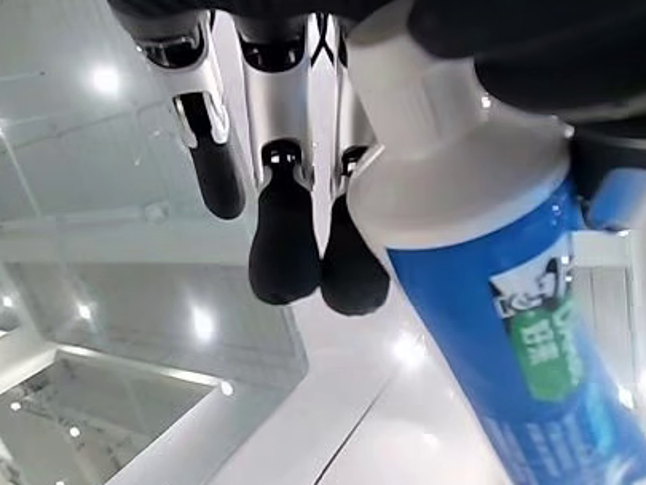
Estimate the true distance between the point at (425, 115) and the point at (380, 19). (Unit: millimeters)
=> 17 mm.
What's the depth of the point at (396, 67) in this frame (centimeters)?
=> 7.6 cm.
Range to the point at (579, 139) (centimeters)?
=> 7.4 cm.
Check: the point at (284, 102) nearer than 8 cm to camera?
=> No.
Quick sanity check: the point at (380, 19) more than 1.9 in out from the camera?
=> Yes.
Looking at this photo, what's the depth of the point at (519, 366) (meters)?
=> 0.100 m.
